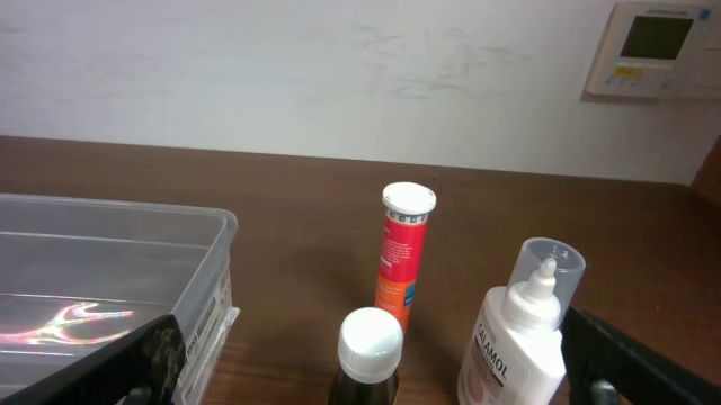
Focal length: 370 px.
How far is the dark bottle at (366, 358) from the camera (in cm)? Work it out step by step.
Actual size ≈ 2.6 cm
Endpoints: (338, 353), (397, 364)
Size in the image = sqrt((397 - 338)^2 + (364 - 353)^2) = 60 px
Depth = focal length * actual size / size in the image = 370 * 2.6 / 60 = 16.0 cm
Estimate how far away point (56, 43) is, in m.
0.552
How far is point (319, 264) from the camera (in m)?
0.375
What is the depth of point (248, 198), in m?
0.486
